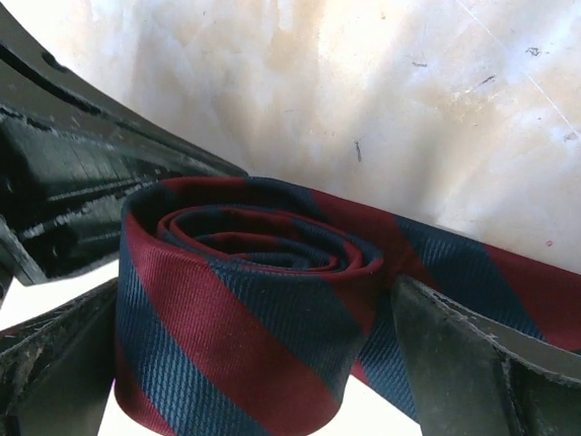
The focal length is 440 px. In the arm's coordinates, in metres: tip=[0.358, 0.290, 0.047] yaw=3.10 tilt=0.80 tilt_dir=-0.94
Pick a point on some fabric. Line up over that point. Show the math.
Fabric: at (280, 324)
Where the gripper would land: (261, 286)
Offset right in the picture ≈ 0.028 m
Offset up in the picture ≈ 0.009 m (measured parallel to the ground, though from here the point appears below the landing spot)
Picture right, in the arm's axes = (cos(yaw), sin(yaw)) = (cos(3.10), sin(3.10)) = (-0.999, 0.042)
Picture up, in the arm's axes = (-sin(yaw), cos(yaw)) = (-0.042, -0.999)
Move = offset right × picture right + offset up × picture up = 0.028 × (-0.999, 0.042) + 0.009 × (-0.042, -0.999) = (-0.028, -0.008) m
New position = tip + move = (0.358, 0.290) + (-0.028, -0.008) = (0.330, 0.282) m
Length of the move = √((-0.028)² + (-0.008)²) = 0.029 m
Lined up already (within 0.02 m)? 0.029 ≥ 0.02, so no
